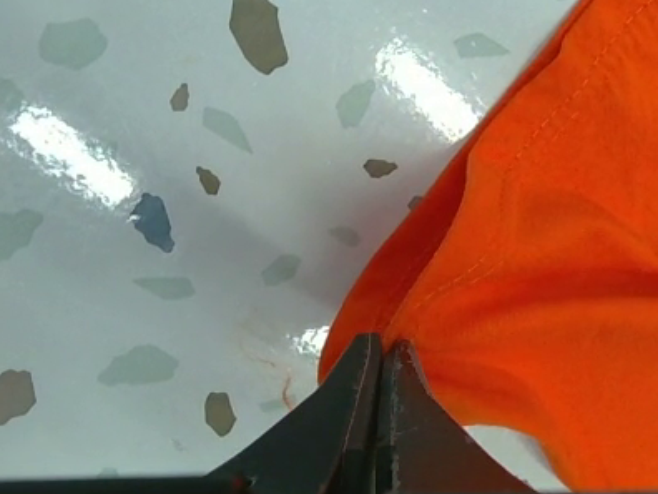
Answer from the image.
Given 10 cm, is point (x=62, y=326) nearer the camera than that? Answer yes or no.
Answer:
no
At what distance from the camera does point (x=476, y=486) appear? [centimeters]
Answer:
7.0 cm
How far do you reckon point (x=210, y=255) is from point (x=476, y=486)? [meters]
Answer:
0.121 m
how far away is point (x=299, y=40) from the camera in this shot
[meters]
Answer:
0.167 m
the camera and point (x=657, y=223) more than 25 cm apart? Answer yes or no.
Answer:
no
